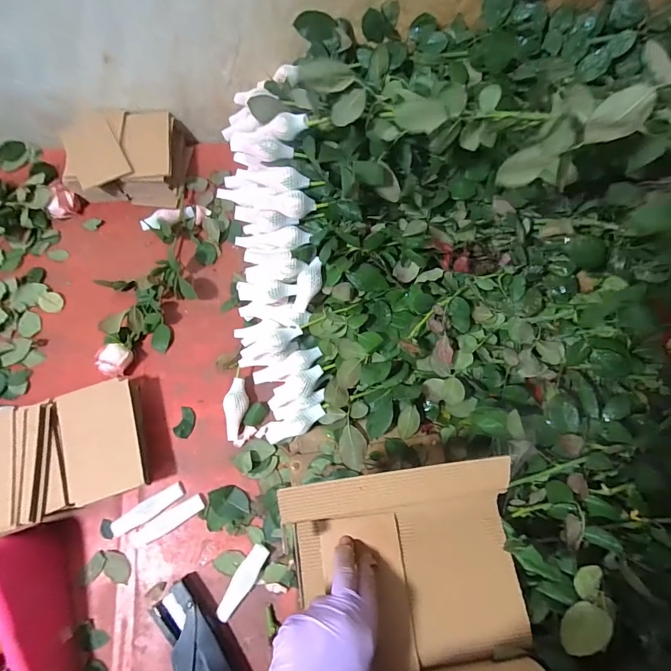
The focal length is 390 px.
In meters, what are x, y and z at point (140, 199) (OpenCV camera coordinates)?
(-0.342, -0.238, 0.683)

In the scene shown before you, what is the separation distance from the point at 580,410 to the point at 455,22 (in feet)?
1.86

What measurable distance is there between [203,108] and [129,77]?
115 millimetres

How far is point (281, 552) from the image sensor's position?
1.612ft

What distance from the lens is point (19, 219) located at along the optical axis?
64.3 cm

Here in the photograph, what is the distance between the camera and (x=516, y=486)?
0.45 metres

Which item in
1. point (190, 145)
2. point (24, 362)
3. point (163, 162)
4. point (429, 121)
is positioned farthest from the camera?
point (190, 145)

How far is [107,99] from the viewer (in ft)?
2.10

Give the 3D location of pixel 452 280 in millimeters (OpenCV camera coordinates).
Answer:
(154, -73, 513)

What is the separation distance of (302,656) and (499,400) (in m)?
0.39

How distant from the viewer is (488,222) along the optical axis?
0.55 metres

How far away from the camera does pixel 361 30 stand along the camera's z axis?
0.58 metres

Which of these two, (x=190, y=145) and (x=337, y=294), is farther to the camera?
(x=190, y=145)

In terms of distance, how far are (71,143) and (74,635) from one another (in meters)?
0.70

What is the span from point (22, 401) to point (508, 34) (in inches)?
33.35

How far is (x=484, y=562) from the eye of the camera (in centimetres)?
39.3

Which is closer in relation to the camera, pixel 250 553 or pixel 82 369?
pixel 250 553

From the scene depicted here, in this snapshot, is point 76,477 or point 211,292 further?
point 211,292

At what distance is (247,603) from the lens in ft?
1.57

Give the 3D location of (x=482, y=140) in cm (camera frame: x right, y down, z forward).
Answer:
(16.9, -22.4, 44.9)

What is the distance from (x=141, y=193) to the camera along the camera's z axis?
0.67m

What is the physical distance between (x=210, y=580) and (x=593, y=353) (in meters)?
0.58

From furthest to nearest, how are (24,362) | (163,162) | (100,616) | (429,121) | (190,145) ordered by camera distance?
(190,145), (163,162), (24,362), (100,616), (429,121)
